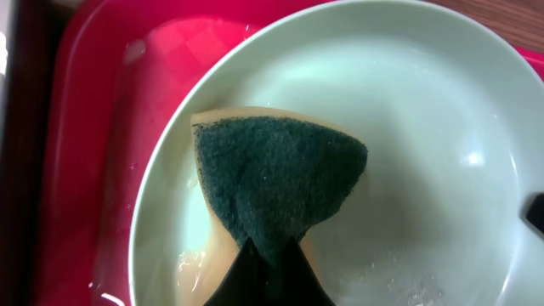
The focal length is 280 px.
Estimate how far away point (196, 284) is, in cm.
10.5
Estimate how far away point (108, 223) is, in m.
0.105
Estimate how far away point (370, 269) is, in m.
0.122
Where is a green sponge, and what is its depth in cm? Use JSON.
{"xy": [286, 183], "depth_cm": 8.2}
